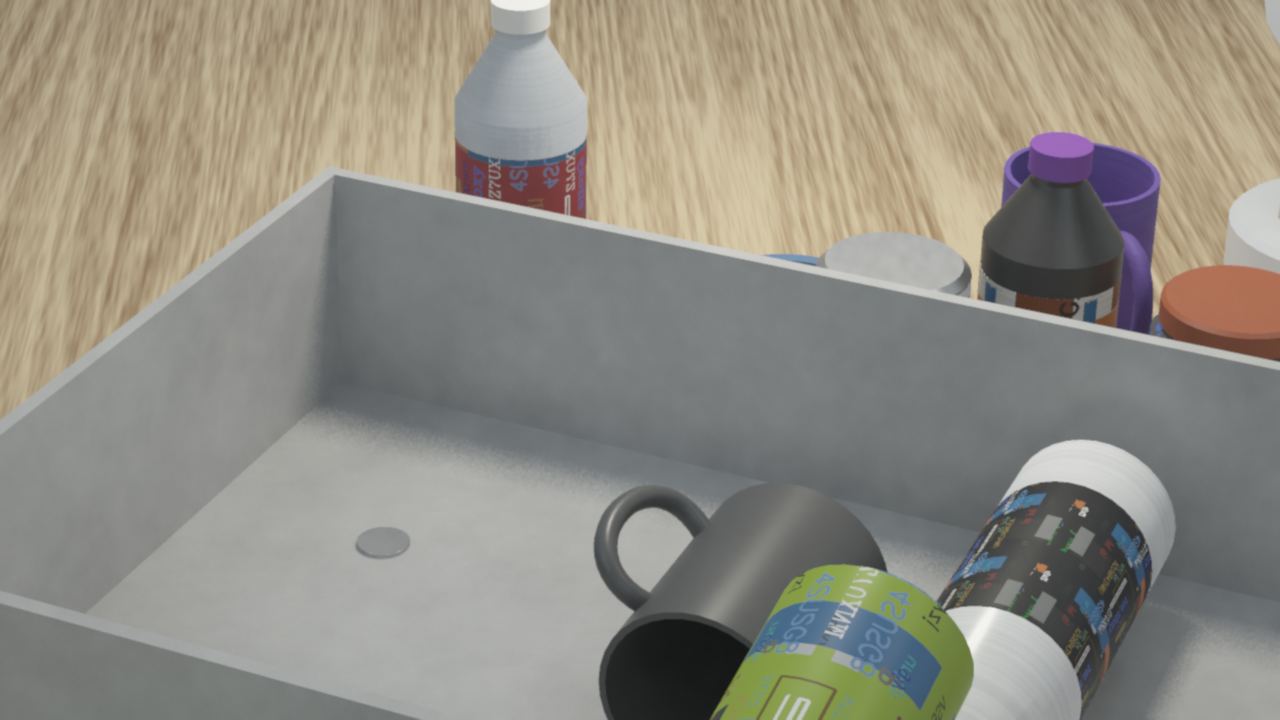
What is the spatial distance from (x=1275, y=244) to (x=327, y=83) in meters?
0.61

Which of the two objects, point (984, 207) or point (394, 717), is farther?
point (984, 207)

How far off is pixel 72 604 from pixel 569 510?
0.24m

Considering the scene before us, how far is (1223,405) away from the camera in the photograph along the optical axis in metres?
1.31

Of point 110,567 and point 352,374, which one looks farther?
point 352,374

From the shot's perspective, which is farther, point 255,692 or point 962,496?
point 962,496

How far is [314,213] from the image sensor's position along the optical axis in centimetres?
144.6

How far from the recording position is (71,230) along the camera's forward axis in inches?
65.77

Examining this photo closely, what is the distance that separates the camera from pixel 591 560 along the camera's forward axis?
1.37 m

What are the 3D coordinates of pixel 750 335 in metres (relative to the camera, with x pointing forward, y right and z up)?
(1.399, 0.052, 0.012)

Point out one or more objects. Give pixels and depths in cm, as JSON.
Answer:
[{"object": "coin", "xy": [383, 542], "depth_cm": 137.4}]

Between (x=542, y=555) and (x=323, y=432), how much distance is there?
0.519 ft

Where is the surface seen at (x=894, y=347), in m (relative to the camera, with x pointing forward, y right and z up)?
(1.370, 0.118, 0.006)

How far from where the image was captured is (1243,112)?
6.058 feet

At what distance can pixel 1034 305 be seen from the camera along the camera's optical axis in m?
1.41

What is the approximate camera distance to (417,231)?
1452 millimetres

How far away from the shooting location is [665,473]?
143.8 centimetres

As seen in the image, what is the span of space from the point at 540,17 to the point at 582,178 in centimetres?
9.1
